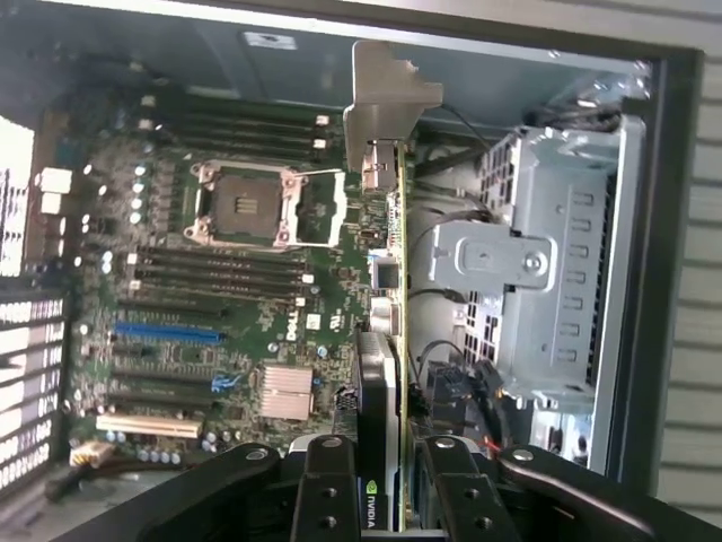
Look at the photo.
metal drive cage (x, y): (x=530, y=260)
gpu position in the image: (x=389, y=340)
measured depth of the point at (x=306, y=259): 390 mm
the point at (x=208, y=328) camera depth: 388 mm
